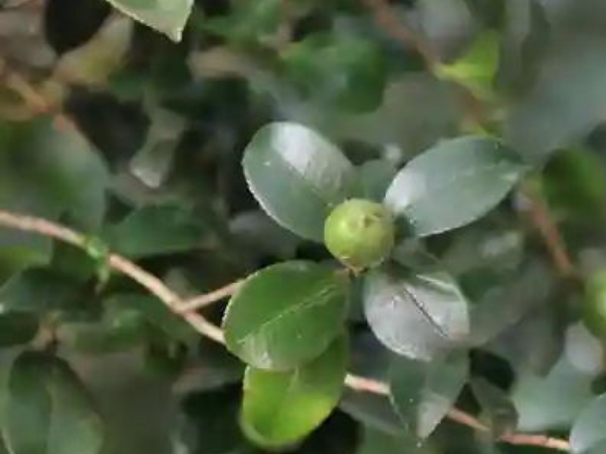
How much distance lies between the glossy green leaf at column 453, row 184 and the spot at column 13, row 326, point to point?

around 13.0 cm

Is the glossy green leaf at column 453, row 184 located more distant from the camera compared to the spot at column 0, row 156?

no

How far does the spot at column 13, row 326 lie from the point of view of this shot?

around 48.8 cm

